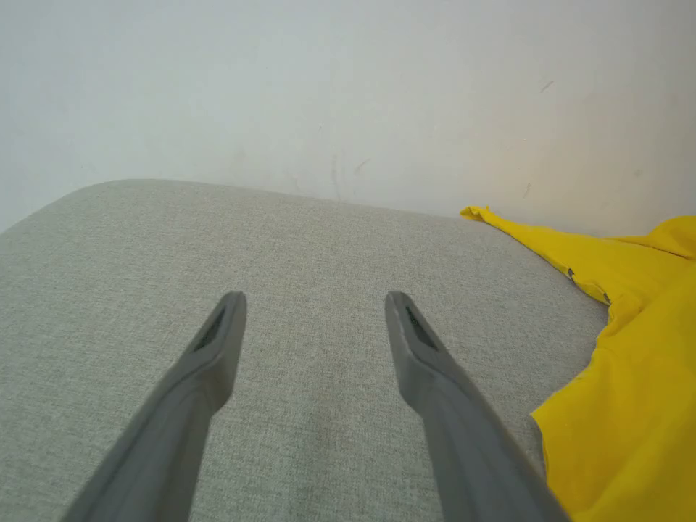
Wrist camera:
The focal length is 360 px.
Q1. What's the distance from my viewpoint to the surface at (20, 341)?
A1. approximately 18.8 cm

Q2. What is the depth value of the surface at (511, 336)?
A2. approximately 22.2 cm

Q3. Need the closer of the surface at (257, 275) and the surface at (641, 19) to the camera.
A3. the surface at (257, 275)

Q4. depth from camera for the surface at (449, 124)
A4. approximately 44.4 cm

